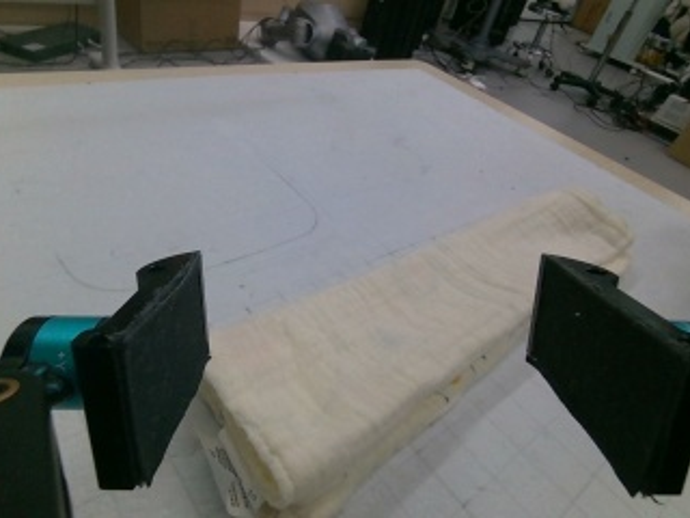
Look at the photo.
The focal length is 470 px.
For point (656, 275) and point (346, 495), which is farther from the camera?
point (656, 275)

Compare the depth of point (387, 251) and point (154, 437). Which is farther?
point (387, 251)

Camera distance of point (104, 158), in centimeters? Leave out the unit.
28.3

Guess how far point (619, 359) is from the lens. [centimeters] Leave out the unit.
8.3

Range to point (477, 432), in centimeters? Leave out the unit.
19.7

